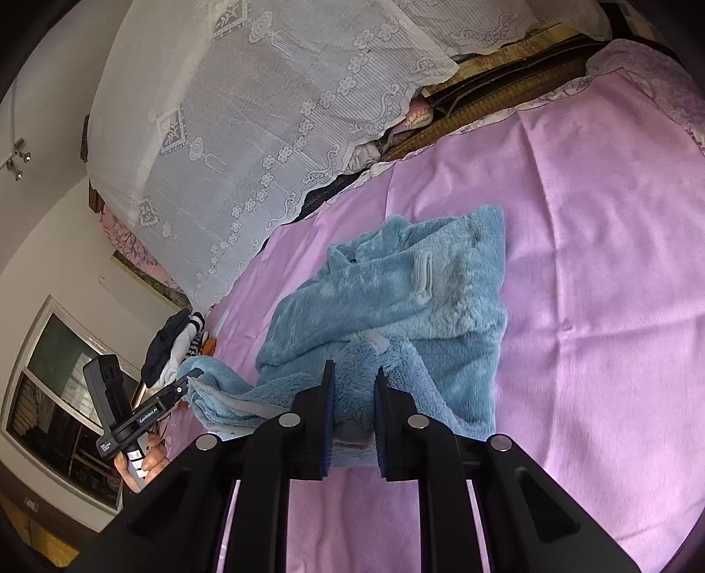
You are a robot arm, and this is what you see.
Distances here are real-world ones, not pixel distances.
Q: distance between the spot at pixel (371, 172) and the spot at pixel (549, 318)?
501 mm.
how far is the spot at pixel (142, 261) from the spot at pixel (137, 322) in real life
435 mm.
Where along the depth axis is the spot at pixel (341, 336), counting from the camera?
295 mm.
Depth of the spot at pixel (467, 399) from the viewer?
160 mm.
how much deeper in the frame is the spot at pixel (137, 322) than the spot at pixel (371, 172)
928 mm.
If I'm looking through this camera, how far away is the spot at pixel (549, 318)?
159 mm.
